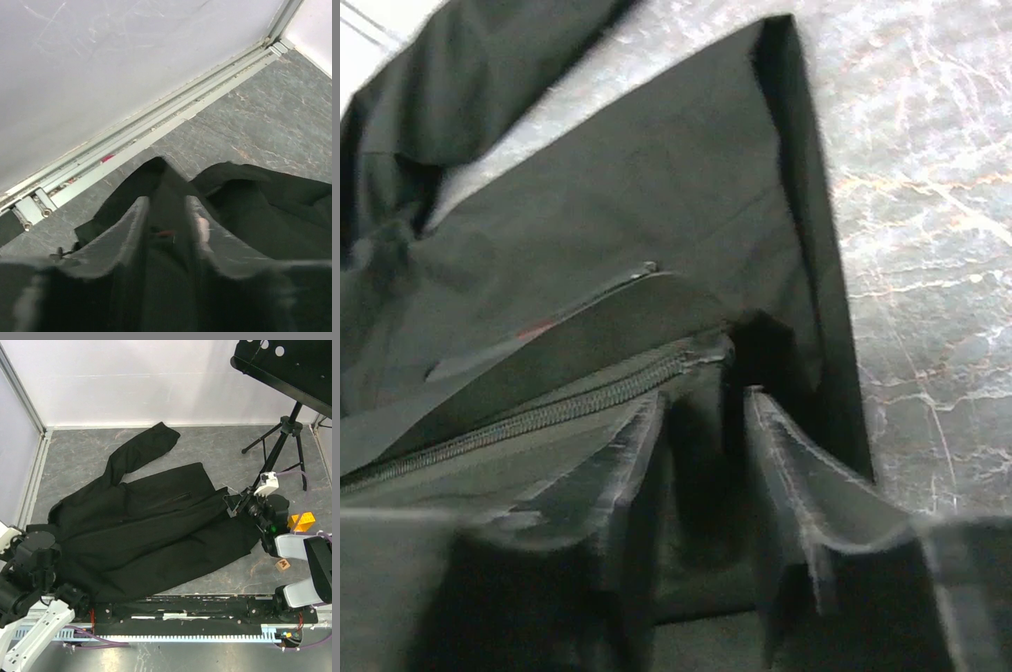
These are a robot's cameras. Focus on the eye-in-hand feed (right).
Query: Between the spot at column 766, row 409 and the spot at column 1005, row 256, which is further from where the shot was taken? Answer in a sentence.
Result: That's the spot at column 1005, row 256.
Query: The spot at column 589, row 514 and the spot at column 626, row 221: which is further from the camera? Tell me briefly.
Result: the spot at column 626, row 221
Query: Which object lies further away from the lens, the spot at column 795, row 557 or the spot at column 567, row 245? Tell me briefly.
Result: The spot at column 567, row 245.
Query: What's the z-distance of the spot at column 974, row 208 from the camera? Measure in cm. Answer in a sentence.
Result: It's 20.9 cm away.
